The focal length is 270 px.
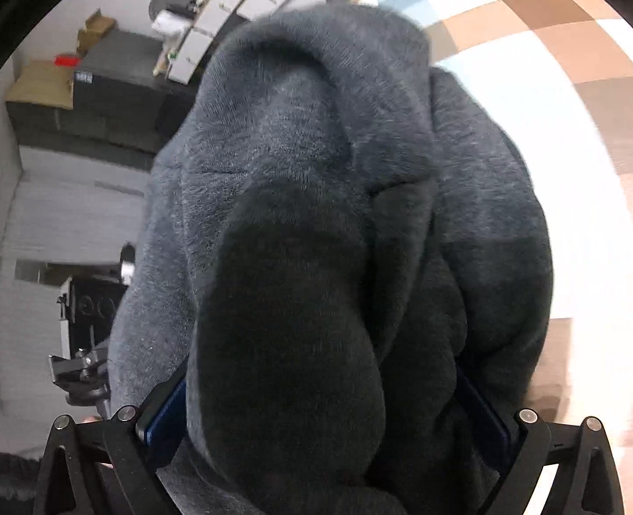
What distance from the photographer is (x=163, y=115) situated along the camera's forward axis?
140.7cm

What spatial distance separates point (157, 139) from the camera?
1.642 meters

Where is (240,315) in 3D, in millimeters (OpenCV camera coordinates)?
(-19, 14, 66)

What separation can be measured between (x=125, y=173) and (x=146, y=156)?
331mm

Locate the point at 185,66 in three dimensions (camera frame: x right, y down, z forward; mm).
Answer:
(-700, -1017, 1070)

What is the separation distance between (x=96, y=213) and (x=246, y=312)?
2884 millimetres

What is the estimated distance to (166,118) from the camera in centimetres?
144.3

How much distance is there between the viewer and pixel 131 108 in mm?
1262

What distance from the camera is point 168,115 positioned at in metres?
1.416

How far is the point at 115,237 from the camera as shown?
2.151 meters

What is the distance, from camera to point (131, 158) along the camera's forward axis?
1777mm

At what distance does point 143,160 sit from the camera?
72.26 inches

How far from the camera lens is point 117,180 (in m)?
1.969

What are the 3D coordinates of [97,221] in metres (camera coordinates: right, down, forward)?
(-2.107, -0.383, 2.004)
